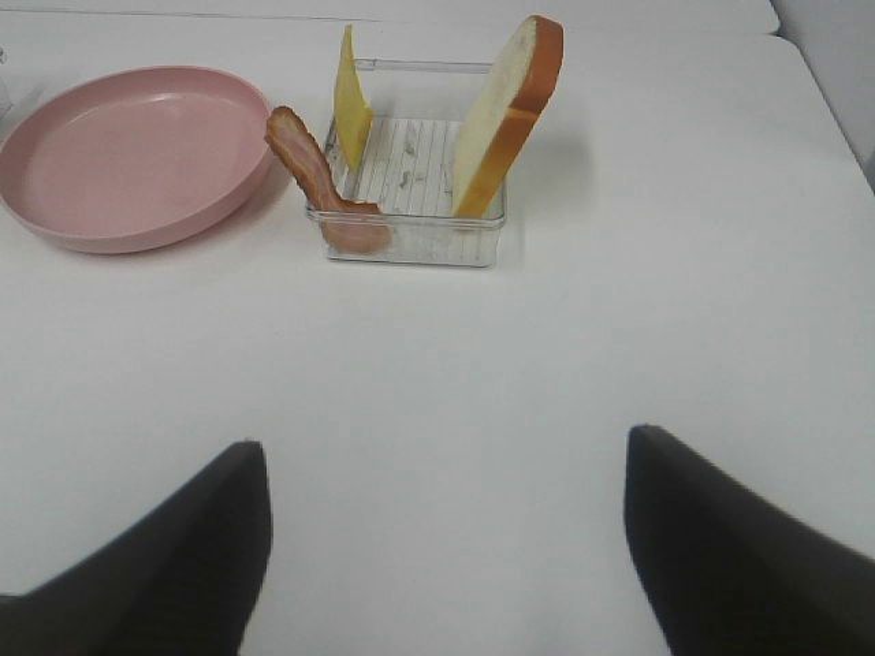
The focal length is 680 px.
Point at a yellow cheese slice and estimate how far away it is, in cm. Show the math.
Position in the image: (353, 115)
Edges: (345, 29), (358, 162)
Size in pixels = √((358 − 345)² + (162 − 29)²) = 134 px
Real size ≈ 9.9 cm
Depth = focal length × real size / size in pixels = 680 × 9.9 / 134 = 50.2 cm
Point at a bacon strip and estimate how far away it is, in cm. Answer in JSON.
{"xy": [293, 144], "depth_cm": 43.7}
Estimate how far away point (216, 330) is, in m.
0.447
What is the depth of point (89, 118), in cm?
57.6
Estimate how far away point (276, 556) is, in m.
0.353
